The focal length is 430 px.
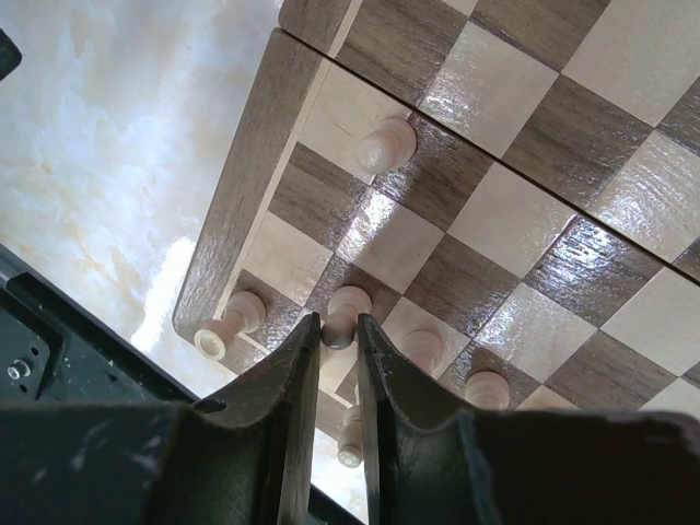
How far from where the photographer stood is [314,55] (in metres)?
0.14

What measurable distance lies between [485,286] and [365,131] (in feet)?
0.22

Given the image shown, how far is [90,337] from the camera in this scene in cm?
26.6

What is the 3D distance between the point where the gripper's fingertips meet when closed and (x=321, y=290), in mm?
27

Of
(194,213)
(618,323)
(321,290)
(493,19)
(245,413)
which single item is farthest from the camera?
(194,213)

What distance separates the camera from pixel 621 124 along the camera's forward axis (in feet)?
0.40

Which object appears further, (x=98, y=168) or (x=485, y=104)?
(x=98, y=168)

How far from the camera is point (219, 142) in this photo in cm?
18.9

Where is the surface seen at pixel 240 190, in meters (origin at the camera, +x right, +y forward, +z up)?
(-0.043, 0.166, 0.029)

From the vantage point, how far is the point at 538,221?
0.451 ft

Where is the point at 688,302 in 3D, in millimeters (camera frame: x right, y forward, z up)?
(106, 133, -11)

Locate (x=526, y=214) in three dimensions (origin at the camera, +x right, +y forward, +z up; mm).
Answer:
(57, 138, 16)

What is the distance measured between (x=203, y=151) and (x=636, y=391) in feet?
0.65

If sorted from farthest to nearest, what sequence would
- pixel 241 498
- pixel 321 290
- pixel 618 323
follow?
pixel 321 290 > pixel 618 323 > pixel 241 498

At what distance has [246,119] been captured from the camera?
154 millimetres

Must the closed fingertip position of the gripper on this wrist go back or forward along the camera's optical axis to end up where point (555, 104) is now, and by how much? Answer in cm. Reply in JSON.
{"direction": "back", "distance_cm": 2.5}

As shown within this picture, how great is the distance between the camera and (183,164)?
19.9cm

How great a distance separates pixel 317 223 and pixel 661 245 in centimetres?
11.2

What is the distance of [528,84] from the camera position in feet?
0.41

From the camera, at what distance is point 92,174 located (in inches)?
8.54

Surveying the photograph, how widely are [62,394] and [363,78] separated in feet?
0.97

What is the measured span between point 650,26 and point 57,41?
0.762 feet

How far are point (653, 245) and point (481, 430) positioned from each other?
0.13m

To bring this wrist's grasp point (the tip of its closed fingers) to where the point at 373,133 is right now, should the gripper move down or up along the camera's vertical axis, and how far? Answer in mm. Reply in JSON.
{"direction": "up", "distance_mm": 57}

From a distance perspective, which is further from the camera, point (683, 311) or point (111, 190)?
point (111, 190)

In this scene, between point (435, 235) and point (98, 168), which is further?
point (98, 168)

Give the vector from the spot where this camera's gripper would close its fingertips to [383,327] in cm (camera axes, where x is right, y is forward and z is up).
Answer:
(1.7, 2.1, -0.4)
